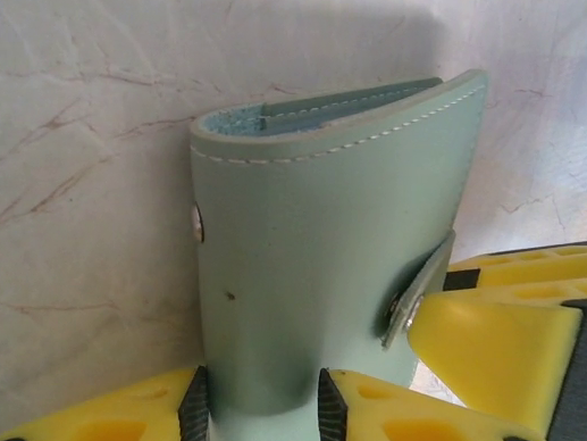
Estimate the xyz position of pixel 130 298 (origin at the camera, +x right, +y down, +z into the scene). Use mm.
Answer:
(-29, 14, 78)

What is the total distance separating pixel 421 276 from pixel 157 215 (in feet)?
0.219

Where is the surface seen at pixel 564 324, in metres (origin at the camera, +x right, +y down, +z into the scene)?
(0.055, 0.021, 0.094)

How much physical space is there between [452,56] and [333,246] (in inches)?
2.81

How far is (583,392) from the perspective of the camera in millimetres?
94

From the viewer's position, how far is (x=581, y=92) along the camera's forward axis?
204 mm

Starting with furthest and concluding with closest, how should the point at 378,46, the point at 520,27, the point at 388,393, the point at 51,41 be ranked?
the point at 520,27, the point at 378,46, the point at 388,393, the point at 51,41

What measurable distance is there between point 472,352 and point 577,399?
0.021m

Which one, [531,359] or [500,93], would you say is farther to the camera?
[500,93]

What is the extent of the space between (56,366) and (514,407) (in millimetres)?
94

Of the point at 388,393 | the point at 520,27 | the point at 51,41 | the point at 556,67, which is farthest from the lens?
the point at 556,67

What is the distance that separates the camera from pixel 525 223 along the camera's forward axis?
0.736ft

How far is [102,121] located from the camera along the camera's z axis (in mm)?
62

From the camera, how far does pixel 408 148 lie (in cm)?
8.4

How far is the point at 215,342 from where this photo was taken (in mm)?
84

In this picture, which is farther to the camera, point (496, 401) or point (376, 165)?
point (496, 401)

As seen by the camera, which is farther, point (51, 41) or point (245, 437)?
point (245, 437)

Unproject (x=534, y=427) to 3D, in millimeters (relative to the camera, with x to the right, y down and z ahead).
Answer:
(51, 44, 97)

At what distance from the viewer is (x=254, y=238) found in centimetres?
7.1

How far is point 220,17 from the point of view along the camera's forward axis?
69mm

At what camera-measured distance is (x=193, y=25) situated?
0.219ft
